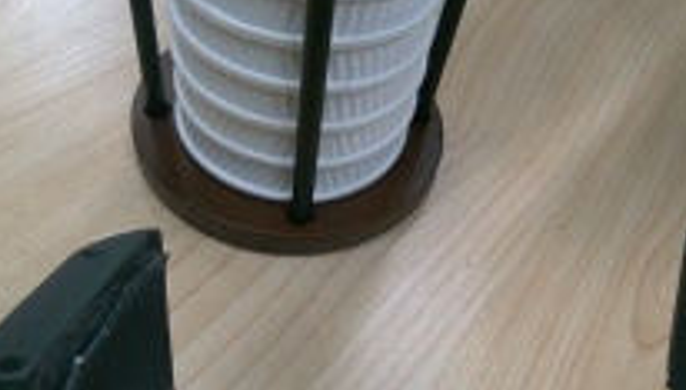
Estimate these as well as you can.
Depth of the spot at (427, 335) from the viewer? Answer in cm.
21.5 centimeters
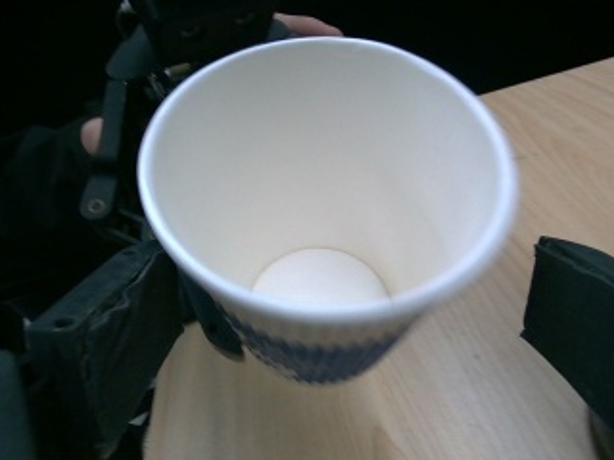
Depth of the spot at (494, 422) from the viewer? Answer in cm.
20.0 centimeters
